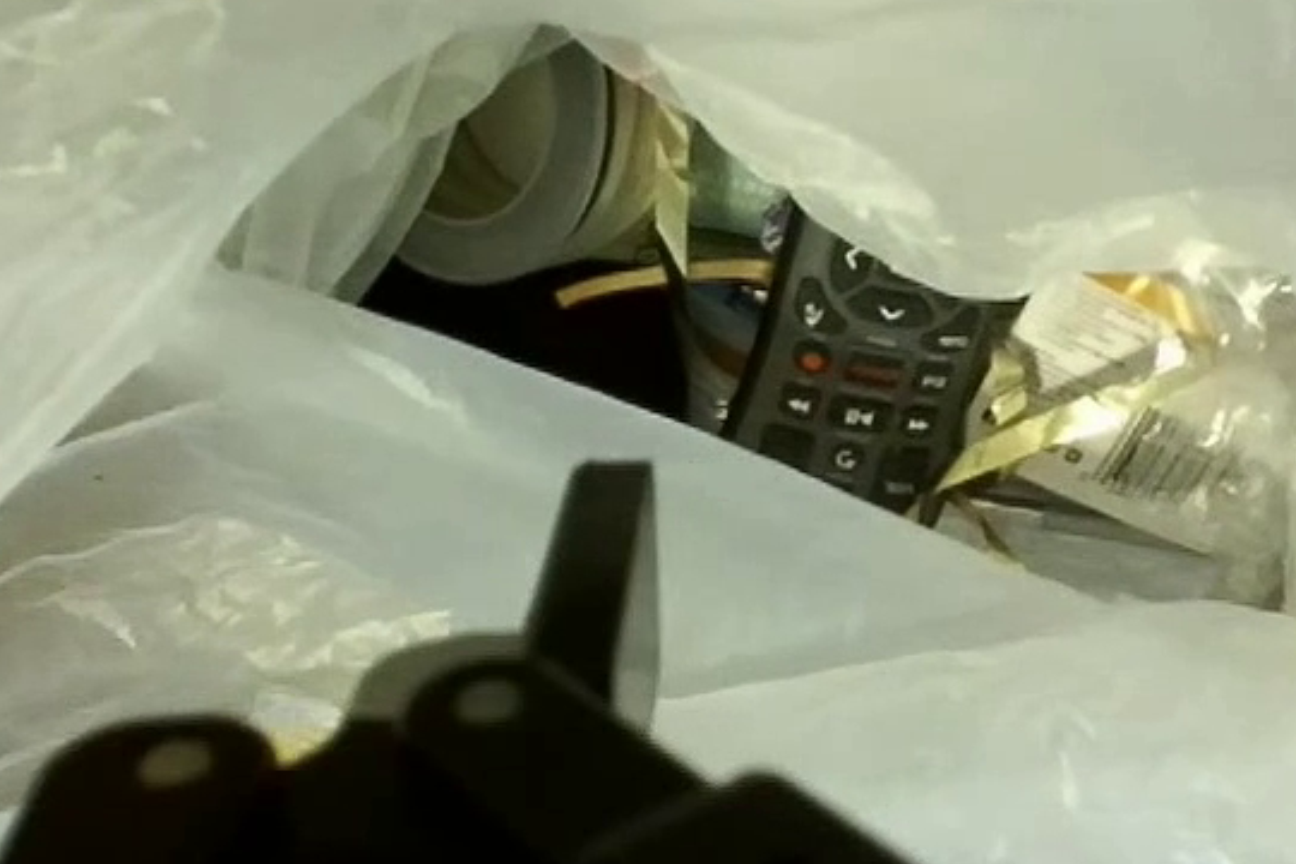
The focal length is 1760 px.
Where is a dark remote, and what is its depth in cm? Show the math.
Pixel: (853, 406)
Endpoints: (760, 324), (972, 415)
Apparent size = √((972 − 760)² + (415 − 324)²) = 231 px
Actual size ≈ 4.9 cm
Depth = focal length × actual size / apparent size = 1760 × 4.9 / 231 = 37.3 cm
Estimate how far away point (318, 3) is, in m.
0.204
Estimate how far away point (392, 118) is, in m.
0.317
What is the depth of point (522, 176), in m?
0.347
